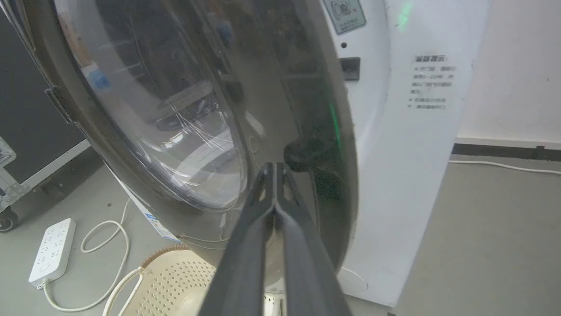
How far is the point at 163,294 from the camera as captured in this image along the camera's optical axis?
1.660ft

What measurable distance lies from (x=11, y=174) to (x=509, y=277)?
147.1cm

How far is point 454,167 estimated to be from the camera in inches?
29.50

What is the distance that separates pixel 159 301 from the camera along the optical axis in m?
0.499

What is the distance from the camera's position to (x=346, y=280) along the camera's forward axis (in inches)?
17.59

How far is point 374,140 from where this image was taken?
0.248m

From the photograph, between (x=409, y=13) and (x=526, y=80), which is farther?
(x=526, y=80)

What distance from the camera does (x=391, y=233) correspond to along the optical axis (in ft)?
1.063

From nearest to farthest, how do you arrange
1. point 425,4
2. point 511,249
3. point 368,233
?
1. point 425,4
2. point 368,233
3. point 511,249

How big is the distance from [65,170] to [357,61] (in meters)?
1.415

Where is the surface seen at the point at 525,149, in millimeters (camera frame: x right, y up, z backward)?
(719, 25, -692)

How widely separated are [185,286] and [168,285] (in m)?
0.043

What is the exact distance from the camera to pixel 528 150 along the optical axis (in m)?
0.692

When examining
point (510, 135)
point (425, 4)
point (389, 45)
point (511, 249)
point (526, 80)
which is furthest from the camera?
point (510, 135)

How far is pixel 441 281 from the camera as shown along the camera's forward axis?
1.670 feet

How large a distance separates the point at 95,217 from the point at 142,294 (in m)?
0.566

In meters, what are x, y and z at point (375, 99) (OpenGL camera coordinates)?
(0.091, 0.057, -0.232)

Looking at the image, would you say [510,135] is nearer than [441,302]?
No

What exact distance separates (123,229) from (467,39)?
0.947 m

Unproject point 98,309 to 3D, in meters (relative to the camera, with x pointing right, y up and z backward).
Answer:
(-0.463, -0.387, -0.559)

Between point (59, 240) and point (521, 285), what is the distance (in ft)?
4.163

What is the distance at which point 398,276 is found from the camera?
0.384 metres

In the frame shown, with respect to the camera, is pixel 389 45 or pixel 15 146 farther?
pixel 15 146
